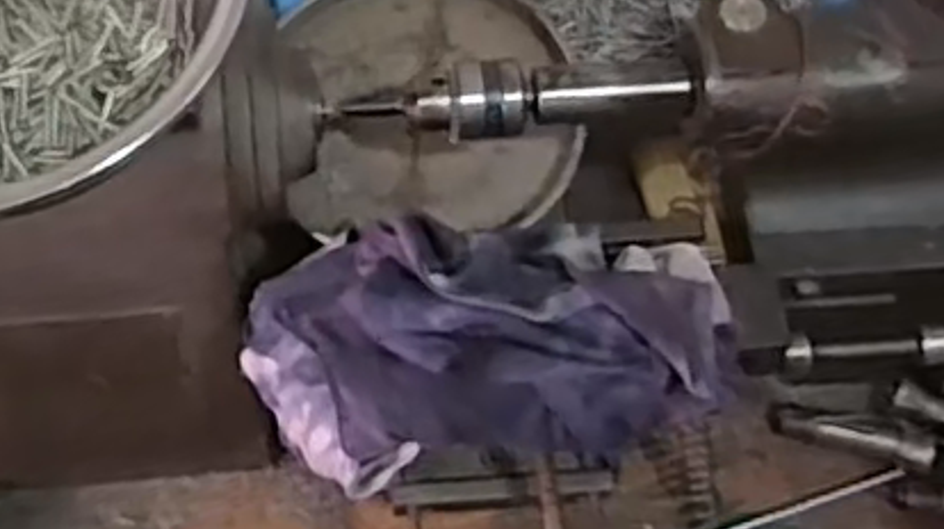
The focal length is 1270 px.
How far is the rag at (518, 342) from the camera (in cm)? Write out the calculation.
Edge pixels: (245, 376), (732, 314)
Physical size ≈ 18.0 cm
Apparent size = sqrt((732 - 245)^2 + (376 - 314)^2) = 491 px
Depth = focal length * physical size / apparent size = 1270 * 18.0 / 491 = 46.6 cm
